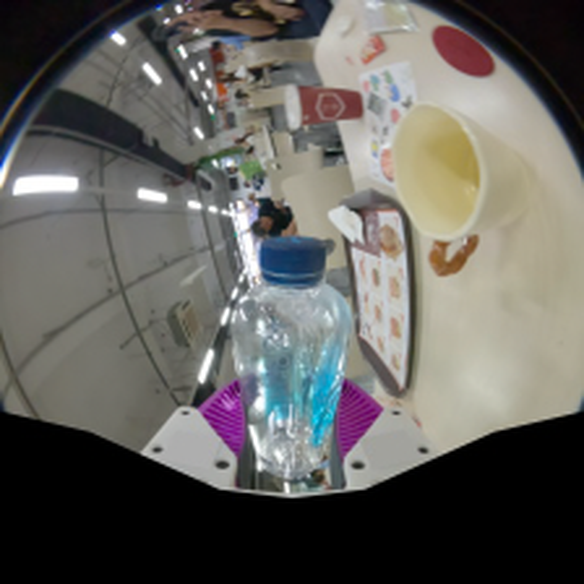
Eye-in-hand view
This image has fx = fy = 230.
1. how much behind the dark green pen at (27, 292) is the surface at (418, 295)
No dark green pen in view, so I can't say.
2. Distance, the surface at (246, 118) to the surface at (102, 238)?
It's about 4.70 m.
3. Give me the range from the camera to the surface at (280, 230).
Estimated at 2.44 m.
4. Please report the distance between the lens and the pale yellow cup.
Around 0.13 m.
